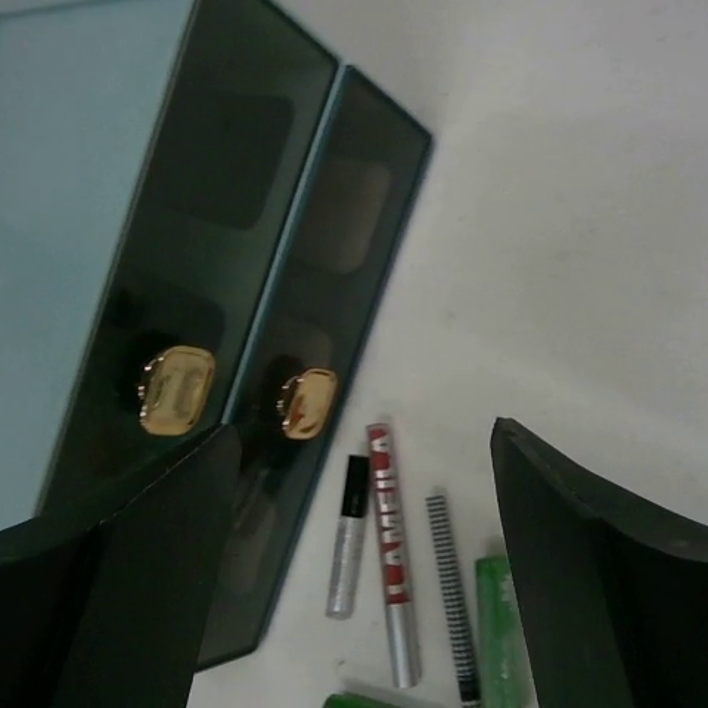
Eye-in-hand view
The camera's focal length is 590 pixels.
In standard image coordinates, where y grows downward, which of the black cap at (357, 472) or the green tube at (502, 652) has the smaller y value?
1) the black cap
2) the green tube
1

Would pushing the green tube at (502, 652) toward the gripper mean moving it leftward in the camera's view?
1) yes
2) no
1

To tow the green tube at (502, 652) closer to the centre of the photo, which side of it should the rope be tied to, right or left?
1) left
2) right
1

